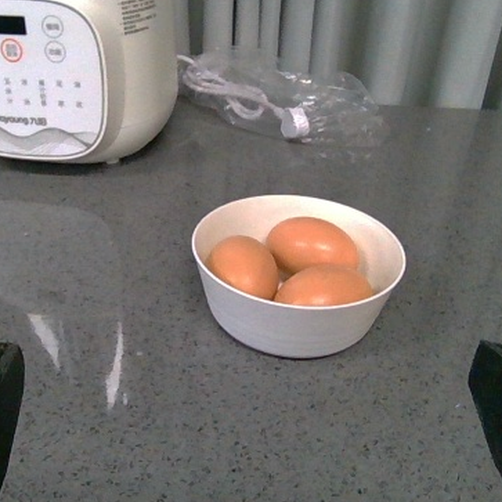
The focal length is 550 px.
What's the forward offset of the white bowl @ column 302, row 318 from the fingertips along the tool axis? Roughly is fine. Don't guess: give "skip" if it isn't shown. 14 cm.
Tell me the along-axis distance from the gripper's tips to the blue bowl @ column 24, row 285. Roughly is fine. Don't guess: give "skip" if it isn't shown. skip
